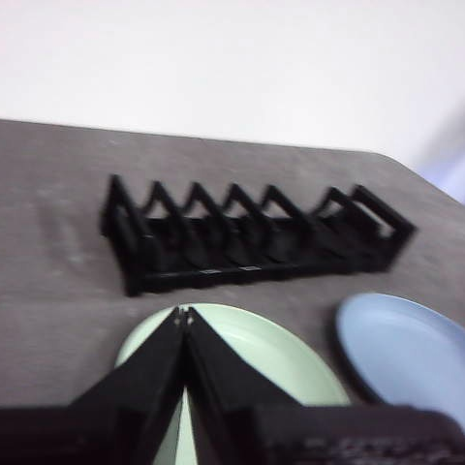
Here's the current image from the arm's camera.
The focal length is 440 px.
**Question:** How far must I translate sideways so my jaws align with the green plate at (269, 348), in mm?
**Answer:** right by 83 millimetres

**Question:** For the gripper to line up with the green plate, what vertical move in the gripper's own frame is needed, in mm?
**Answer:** down by 181 millimetres

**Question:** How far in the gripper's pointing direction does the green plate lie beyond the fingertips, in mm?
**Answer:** 244 millimetres

